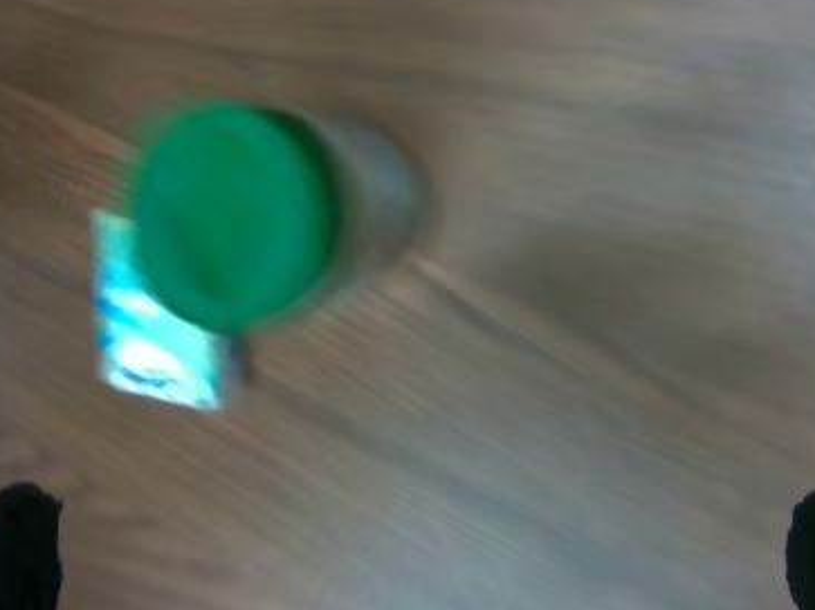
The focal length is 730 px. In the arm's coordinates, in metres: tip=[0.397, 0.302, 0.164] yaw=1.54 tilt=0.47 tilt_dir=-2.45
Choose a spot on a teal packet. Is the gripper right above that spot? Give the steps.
Teal packet: pixel (169, 362)
Where the gripper would land: (597, 321)
Gap right in the image ≈ -0.160 m
Gap up in the image ≈ -0.022 m
Image right, in the arm's axes = (cos(yaw), sin(yaw)) = (cos(1.54), sin(1.54)) = (0.031, 1.000)
Image up, in the arm's axes = (-sin(yaw), cos(yaw)) = (-1.000, 0.031)
Move = gap right × image right + gap up × image up = -0.160 × (0.031, 1.000) + (-0.022) × (-1.000, 0.031) = (0.017, -0.161) m
Target = tip + move = (0.397, 0.302) + (0.017, -0.161) = (0.414, 0.141) m
Length of the move = √(0.017² + (-0.161)²) = 0.162 m
Lined up (within 0.02 m)? 0.162 ≥ 0.02, so no
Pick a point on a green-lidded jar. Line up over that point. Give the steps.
Green-lidded jar: pixel (275, 191)
Where the gripper would land: (597, 321)
Gap right in the image ≈ -0.077 m
Gap up in the image ≈ 0.044 m
Image right, in the arm's axes = (cos(yaw), sin(yaw)) = (cos(1.54), sin(1.54)) = (0.031, 1.000)
Image up, in the arm's axes = (-sin(yaw), cos(yaw)) = (-1.000, 0.031)
Move = gap right × image right + gap up × image up = -0.077 × (0.031, 1.000) + 0.044 × (-1.000, 0.031) = (-0.046, -0.076) m
Target = tip + move = (0.397, 0.302) + (-0.046, -0.076) = (0.351, 0.226) m
Length of the move = √((-0.046)² + (-0.076)²) = 0.089 m
Already lined up (within 0.02 m)? 0.089 ≥ 0.02, so no
